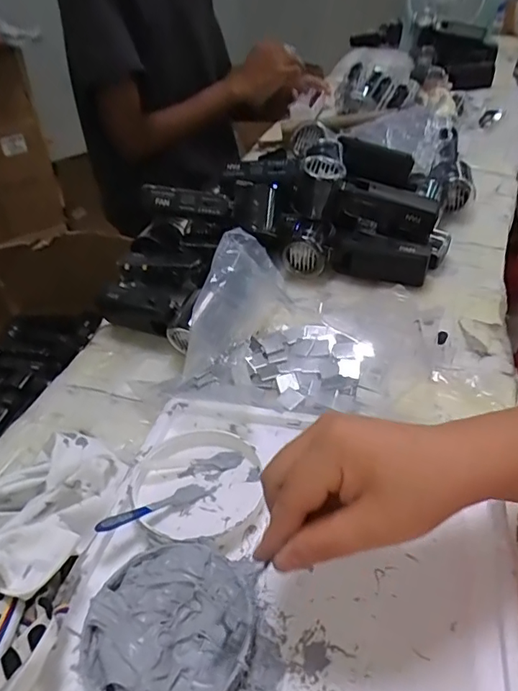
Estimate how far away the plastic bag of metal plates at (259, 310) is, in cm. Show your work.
Edges: (194, 297), (373, 357)
Actual span ≈ 18.5 cm
Span in pixels = √((373 - 194)² + (357 - 297)²) = 189 px
Focal length ≈ 510 px
Depth = focal length × actual span / span in pixels = 510 × 18.5 / 189 = 49.9 cm
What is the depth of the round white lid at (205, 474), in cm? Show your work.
Edges: (130, 486), (261, 486)
Actual span ≈ 10.0 cm
Span in pixels = 261 - 130 = 131 px
Depth = focal length × actual span / span in pixels = 510 × 10.0 / 131 = 38.9 cm
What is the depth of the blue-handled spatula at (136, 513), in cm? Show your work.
Edges: (94, 528), (214, 487)
Actual span ≈ 9.1 cm
Span in pixels = √((214 - 94)² + (528 - 487)²) = 127 px
Depth = focal length × actual span / span in pixels = 510 × 9.1 / 127 = 36.5 cm
